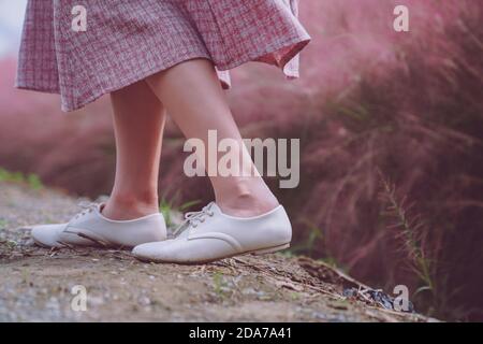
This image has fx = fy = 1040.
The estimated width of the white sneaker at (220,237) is 0.08 meters.
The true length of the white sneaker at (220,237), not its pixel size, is 0.25 meters.
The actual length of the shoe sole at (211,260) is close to 0.24 meters.
